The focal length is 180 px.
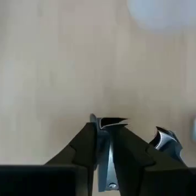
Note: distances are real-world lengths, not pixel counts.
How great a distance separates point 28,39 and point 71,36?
37 millimetres

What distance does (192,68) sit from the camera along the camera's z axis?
14.1cm

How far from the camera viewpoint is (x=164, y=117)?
141 mm

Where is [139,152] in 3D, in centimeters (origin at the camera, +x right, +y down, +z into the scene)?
(1.6, 2.1, 7.0)

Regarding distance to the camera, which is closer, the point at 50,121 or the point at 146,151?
the point at 146,151

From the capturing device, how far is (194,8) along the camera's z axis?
14.2cm

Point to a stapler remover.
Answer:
[107, 164]

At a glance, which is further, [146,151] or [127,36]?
[127,36]

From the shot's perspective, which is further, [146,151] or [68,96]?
[68,96]

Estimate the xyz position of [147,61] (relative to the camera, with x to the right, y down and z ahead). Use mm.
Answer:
(38, -29, 143)

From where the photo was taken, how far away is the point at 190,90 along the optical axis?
14.1 cm

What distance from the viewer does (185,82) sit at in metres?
0.141

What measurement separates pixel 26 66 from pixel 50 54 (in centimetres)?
2.3

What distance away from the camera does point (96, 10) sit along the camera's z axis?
0.480 feet

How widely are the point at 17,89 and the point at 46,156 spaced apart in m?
0.062

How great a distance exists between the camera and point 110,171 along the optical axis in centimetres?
10.0

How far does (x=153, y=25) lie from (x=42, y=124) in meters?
0.120

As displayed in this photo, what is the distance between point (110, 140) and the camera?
100mm
